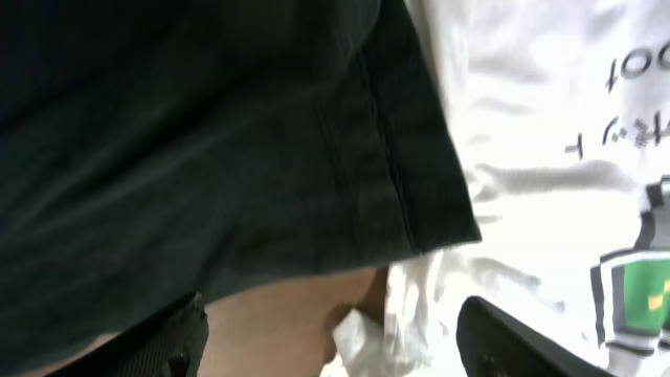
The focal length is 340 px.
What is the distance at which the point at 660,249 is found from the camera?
18.3 cm

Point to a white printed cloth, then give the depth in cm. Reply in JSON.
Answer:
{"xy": [544, 189], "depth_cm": 16.9}

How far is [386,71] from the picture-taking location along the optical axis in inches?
5.80

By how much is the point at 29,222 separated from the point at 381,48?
19.9cm

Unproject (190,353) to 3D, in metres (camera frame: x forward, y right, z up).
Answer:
(0.085, -0.036, -0.042)

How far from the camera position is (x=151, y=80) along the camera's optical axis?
0.488 feet

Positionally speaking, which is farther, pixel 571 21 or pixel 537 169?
pixel 537 169

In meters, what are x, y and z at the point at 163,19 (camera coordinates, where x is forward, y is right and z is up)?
(0.139, -0.069, 0.069)

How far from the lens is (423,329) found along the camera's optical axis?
7.53 inches

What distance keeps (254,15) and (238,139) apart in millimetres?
55

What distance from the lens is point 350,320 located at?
0.20 metres

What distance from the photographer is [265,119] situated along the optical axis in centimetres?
15.7

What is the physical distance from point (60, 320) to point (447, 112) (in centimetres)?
25.1

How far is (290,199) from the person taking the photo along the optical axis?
173 millimetres

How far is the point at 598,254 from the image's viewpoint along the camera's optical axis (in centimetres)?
19.1

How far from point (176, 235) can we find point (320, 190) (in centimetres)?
8.3

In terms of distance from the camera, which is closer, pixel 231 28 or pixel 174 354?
pixel 174 354

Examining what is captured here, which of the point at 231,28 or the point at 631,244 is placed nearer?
the point at 231,28
